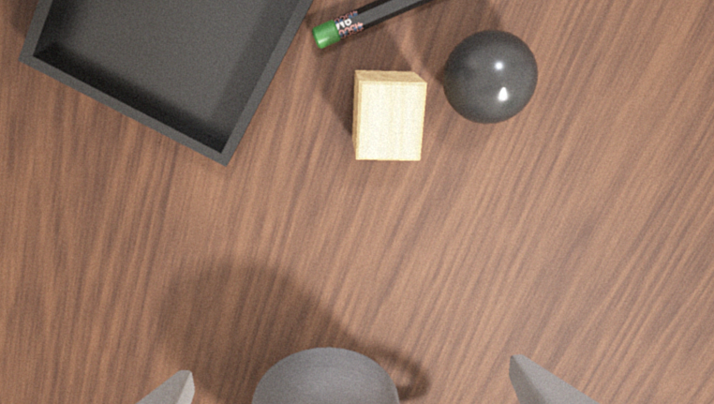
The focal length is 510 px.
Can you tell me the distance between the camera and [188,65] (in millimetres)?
229

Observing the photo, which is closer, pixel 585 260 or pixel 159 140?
pixel 159 140

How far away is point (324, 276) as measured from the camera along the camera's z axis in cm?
27.7

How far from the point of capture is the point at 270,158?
0.25 m

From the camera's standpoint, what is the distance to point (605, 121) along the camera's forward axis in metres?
0.25

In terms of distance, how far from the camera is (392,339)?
29.4 centimetres

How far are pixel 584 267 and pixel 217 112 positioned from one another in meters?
0.21

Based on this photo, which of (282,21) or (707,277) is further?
(707,277)

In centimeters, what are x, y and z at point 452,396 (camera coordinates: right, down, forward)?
(5.7, 11.8, 31.2)

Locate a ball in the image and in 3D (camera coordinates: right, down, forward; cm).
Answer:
[490,77], at (5.3, -4.9, 20.3)

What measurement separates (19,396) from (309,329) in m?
0.17

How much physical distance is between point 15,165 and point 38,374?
12.6 centimetres

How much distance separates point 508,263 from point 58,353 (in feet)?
0.84

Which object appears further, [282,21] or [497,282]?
[497,282]

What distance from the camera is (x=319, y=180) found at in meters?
0.26

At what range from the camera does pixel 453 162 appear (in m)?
0.26

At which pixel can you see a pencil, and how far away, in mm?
[394,5], 219 mm

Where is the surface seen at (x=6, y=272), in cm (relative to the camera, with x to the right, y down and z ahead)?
(-18.4, 3.7, 26.5)

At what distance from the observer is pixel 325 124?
24.6 cm

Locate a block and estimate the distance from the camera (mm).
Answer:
(388, 114), 210 mm
